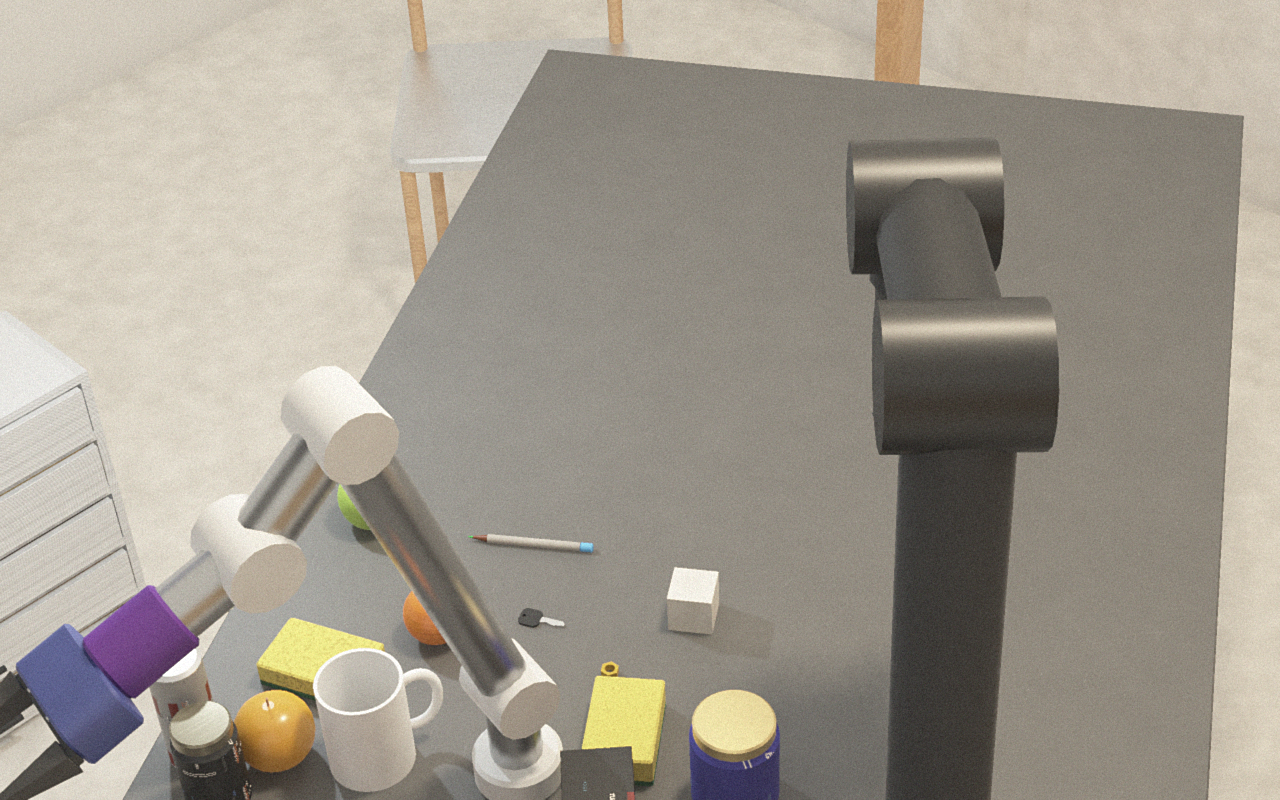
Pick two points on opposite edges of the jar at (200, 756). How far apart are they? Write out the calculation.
Actual size ≈ 5.9 cm
Edges: (175, 763), (240, 746)
Apparent size = √((240 - 175)² + (763 - 746)²) = 67 px
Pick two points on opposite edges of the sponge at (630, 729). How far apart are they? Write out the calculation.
Actual size ≈ 7.0 cm
Edges: (587, 723), (661, 734)
Apparent size = √((661 - 587)² + (734 - 723)²) = 75 px
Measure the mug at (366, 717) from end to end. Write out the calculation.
Actual size ≈ 13.0 cm
Edges: (340, 783), (392, 657)
Apparent size = √((392 - 340)² + (783 - 657)²) = 136 px
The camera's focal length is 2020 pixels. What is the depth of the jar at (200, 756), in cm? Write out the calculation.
Distance from the camera = focal length × actual size / apparent size = 2020 × 5.9 / 67 = 177.9 cm
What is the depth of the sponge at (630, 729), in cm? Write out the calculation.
Distance from the camera = focal length × actual size / apparent size = 2020 × 7.0 / 75 = 188.5 cm
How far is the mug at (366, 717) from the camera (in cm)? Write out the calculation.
Distance from the camera = focal length × actual size / apparent size = 2020 × 13.0 / 136 = 193.1 cm
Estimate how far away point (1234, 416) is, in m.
3.680
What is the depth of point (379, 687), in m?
1.922
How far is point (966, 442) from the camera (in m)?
1.381
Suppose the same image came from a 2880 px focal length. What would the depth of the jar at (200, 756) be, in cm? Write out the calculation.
Distance from the camera = focal length × actual size / apparent size = 2880 × 5.9 / 67 = 253.6 cm
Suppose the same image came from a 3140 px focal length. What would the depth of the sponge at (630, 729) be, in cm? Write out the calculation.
Distance from the camera = focal length × actual size / apparent size = 3140 × 7.0 / 75 = 293.1 cm
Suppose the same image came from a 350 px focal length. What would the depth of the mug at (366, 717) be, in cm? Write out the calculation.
Distance from the camera = focal length × actual size / apparent size = 350 × 13.0 / 136 = 33.5 cm
